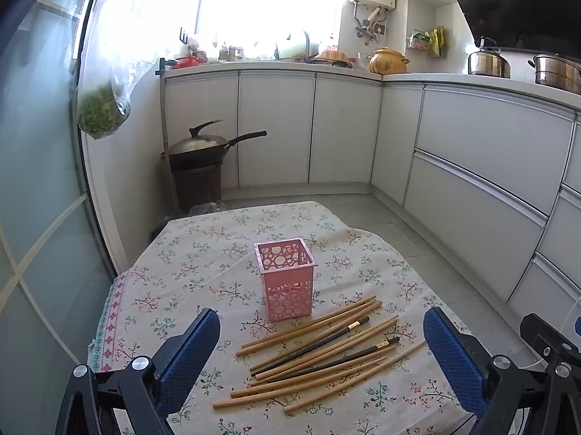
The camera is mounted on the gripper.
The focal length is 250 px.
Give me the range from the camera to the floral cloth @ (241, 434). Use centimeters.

The camera is 20.8cm from the floral cloth @ (241, 434).

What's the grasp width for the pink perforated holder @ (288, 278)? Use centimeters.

Around 7.3cm across.

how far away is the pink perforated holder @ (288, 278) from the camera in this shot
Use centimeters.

Around 33.1cm.

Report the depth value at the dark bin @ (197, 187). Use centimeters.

Somewhere near 99.3cm.

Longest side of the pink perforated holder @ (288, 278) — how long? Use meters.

I'd put the pink perforated holder @ (288, 278) at 0.123m.

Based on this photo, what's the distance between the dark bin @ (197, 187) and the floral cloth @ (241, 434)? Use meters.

Just about 1.022m.

